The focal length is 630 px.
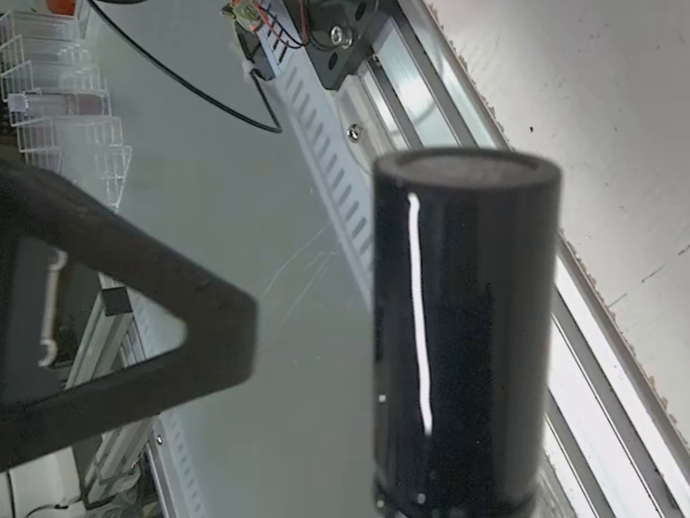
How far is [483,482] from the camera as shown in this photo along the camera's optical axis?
0.253ft

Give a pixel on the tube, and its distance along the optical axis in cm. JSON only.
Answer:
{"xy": [464, 339], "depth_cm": 7.3}

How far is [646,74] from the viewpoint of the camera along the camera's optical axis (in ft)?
0.70

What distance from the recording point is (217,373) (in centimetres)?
13.7

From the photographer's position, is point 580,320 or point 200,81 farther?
point 200,81

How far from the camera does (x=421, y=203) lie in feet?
0.23

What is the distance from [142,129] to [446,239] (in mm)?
575

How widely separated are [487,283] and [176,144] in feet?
1.65

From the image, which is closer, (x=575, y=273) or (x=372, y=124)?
(x=575, y=273)

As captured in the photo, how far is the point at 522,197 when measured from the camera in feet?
0.22

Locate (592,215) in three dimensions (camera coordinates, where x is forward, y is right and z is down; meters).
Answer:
(0.238, 0.100, -0.016)

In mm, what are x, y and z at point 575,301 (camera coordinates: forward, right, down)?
(250, 97, 16)

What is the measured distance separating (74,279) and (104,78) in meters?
0.57

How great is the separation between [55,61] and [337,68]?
0.45m

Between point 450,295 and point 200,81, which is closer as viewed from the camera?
point 450,295

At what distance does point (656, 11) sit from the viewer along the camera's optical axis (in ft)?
0.68

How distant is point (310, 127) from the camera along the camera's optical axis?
1.245 feet

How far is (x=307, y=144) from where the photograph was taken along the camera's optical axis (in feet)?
1.26
